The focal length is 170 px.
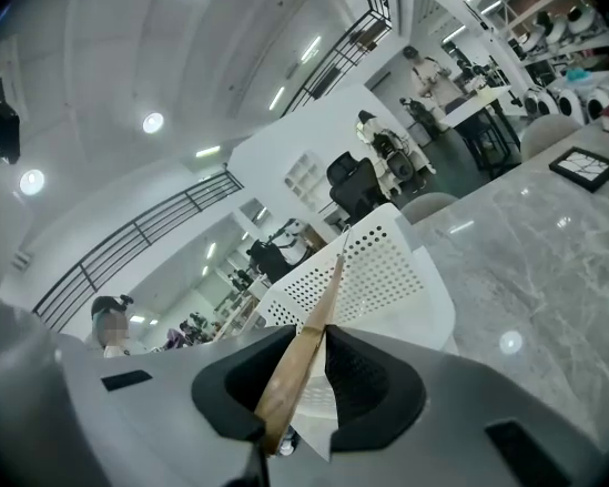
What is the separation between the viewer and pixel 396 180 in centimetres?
290.3

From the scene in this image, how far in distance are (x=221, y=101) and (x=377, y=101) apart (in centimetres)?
530.3

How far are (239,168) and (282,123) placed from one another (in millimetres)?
1988

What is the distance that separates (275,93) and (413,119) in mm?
5798

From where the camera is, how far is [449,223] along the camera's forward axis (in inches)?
15.38

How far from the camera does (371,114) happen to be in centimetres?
248.5

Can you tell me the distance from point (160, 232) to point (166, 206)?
2.435ft

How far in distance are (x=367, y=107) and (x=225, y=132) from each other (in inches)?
227.91

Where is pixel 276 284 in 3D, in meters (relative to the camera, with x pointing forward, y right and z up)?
(0.424, -0.072, -0.106)

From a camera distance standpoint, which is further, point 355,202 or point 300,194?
point 300,194

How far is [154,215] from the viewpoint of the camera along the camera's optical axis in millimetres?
3214

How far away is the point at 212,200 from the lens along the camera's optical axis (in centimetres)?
437.3

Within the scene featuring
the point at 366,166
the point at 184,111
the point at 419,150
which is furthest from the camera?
the point at 184,111

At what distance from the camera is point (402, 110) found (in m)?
3.59

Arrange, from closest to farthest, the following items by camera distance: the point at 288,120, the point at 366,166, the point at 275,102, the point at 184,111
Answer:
the point at 366,166 → the point at 288,120 → the point at 184,111 → the point at 275,102

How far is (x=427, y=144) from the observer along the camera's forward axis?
12.347 feet

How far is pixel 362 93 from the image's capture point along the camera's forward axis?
94.41 inches

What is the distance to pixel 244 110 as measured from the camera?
18.509 ft

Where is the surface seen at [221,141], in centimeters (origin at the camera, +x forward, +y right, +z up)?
(564.0, -327.8, 401.8)

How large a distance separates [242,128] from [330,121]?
5.36m

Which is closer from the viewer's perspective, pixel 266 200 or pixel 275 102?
pixel 266 200

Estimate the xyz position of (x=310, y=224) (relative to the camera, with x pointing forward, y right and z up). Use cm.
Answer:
(407.4, 13.5, 46.2)

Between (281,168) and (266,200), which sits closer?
(281,168)
